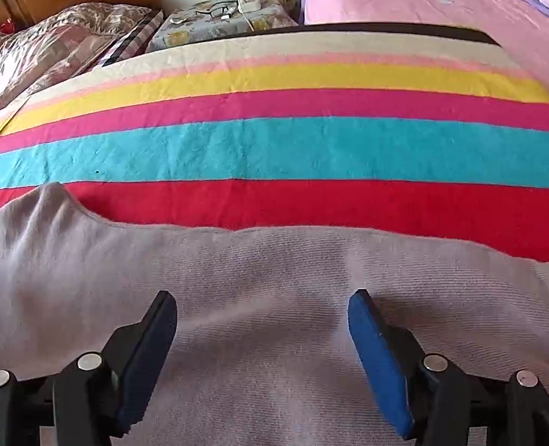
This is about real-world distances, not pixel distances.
1. So how far is point [481, 133] from point [194, 39]?
41.8 inches
2. Check if point [503, 211] is closer to camera than point [209, 7]. Write 1 for yes and 0 for no.
1
3. does the camera sit more than 3 inches from point [481, 133]
Write 1 for yes and 0 for no.
1
4. Which of these is closer to the viewer: point [16, 140] or point [206, 1]?
point [16, 140]
